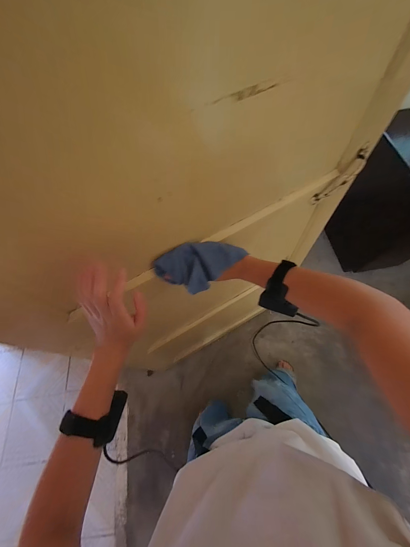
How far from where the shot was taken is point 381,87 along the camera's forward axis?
355 millimetres

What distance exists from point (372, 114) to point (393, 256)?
118.0 centimetres

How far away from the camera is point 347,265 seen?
58.81 inches

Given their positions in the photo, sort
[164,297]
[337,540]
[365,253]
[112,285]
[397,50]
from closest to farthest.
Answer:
[337,540] < [112,285] < [397,50] < [164,297] < [365,253]

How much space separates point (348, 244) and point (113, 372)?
61.23 inches

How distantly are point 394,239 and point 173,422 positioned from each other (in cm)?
152.3

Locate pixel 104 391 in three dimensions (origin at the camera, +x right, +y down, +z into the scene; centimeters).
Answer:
(-14.4, 16.8, 31.7)

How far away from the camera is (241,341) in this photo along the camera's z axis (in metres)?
1.389

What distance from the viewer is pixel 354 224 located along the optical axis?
134.2cm

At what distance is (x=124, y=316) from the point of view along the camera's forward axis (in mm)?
298

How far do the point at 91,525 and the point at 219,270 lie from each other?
1414mm

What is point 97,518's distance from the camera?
103.8cm

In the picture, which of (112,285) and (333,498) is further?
(112,285)

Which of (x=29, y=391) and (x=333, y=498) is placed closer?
(x=333, y=498)

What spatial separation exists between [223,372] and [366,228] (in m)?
1.166

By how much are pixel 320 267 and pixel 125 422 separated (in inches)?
64.61

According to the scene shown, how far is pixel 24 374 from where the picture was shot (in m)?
1.334

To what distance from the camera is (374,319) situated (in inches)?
9.96

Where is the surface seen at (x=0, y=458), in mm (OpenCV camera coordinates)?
(-1122, 1016, 1219)

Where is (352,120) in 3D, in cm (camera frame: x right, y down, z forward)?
(26.6, -27.7, 40.1)

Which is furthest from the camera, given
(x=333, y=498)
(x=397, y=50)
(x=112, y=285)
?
(x=397, y=50)

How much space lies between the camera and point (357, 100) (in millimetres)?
379

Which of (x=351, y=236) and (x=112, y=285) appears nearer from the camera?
(x=112, y=285)
